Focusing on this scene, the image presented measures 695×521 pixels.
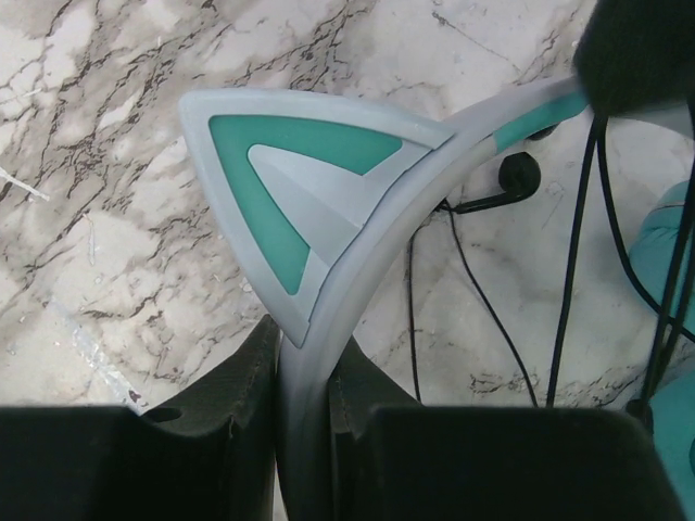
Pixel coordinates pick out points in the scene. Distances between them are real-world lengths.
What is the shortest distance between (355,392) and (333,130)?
49 mm

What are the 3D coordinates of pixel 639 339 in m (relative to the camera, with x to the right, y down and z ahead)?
(0.122, 0.033, 0.200)

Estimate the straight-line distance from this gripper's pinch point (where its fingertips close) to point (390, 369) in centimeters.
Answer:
5.4

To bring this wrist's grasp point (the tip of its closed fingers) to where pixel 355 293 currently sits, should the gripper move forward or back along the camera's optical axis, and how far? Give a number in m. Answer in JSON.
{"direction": "back", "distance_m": 0.055}

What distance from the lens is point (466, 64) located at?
196 mm

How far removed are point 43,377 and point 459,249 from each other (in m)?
0.168

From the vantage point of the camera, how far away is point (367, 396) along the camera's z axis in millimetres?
83

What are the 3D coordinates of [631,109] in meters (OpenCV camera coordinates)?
(0.045, -0.024, 0.076)

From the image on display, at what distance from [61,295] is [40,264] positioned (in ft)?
0.047

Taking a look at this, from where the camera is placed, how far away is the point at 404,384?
0.615 ft

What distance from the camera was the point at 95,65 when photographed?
0.583 feet

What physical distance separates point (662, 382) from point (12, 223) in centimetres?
26.8

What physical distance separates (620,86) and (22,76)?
0.654ft

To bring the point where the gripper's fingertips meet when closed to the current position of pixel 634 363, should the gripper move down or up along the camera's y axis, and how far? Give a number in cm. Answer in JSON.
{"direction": "down", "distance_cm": 2.3}

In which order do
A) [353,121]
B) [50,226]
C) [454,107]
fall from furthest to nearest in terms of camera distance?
[454,107] > [50,226] > [353,121]

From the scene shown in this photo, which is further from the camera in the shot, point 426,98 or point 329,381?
point 426,98

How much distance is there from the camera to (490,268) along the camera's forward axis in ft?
0.635

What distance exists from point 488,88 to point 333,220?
0.137 metres

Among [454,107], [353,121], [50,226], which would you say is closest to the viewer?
[353,121]

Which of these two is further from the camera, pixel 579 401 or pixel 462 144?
pixel 579 401

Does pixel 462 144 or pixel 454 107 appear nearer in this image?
pixel 462 144

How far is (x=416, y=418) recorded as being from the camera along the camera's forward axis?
0.109ft

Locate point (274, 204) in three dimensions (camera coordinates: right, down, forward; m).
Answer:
(-0.014, -0.011, 0.089)

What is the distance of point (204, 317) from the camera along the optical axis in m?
0.179

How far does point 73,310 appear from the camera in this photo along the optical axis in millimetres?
173

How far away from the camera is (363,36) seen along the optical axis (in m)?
0.191

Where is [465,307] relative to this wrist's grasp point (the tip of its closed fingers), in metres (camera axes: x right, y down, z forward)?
(0.061, -0.001, 0.043)
